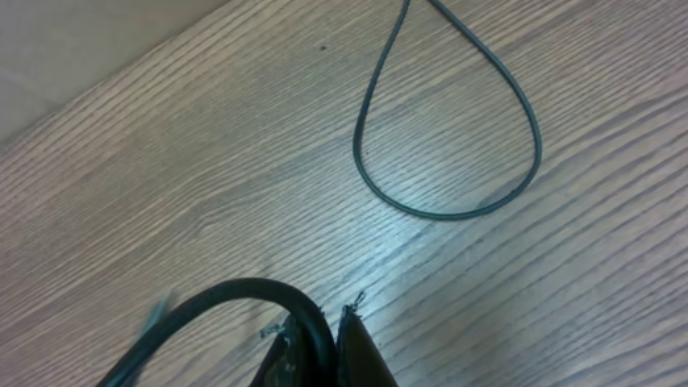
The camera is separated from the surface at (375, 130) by 32.0 centimeters.
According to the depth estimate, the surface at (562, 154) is 29.2 centimeters from the camera.
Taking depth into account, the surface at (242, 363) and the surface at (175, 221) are 12.0 centimeters apart.
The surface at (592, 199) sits 28.4 centimeters from the camera.
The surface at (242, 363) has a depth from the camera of 30.5 centimeters.
